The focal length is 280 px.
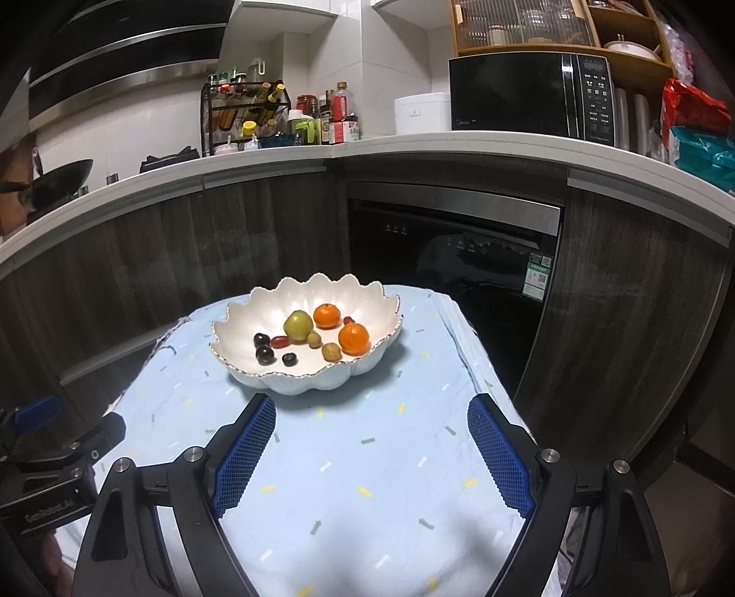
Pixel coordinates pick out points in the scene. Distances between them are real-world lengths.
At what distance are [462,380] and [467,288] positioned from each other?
0.928ft

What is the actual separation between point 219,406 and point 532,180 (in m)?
0.588

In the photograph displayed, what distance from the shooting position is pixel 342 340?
0.402 metres

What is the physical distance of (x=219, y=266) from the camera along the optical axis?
2.133 feet

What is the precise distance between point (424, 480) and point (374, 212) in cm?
64.6

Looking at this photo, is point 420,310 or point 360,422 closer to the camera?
point 360,422

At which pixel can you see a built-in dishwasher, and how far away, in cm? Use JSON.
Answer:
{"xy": [455, 266], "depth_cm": 58.4}

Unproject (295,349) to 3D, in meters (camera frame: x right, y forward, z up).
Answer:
(-0.115, 0.426, -0.050)

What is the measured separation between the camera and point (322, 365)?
391mm

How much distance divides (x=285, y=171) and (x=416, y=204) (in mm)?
363

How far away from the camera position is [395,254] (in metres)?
0.713

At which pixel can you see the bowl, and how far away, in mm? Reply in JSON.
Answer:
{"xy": [368, 298], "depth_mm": 480}

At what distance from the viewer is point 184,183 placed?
50.5 centimetres

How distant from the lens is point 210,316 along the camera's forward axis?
53.6 centimetres

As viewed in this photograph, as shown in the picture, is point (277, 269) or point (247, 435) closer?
point (247, 435)

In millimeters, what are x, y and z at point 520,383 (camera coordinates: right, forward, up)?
(324, 539, -142)

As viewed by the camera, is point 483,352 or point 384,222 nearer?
point 483,352

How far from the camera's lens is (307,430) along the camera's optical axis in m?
0.299

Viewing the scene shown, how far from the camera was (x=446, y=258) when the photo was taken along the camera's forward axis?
0.593m

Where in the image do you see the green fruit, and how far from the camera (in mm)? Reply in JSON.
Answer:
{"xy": [298, 325], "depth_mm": 425}

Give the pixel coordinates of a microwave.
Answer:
[532, 97]
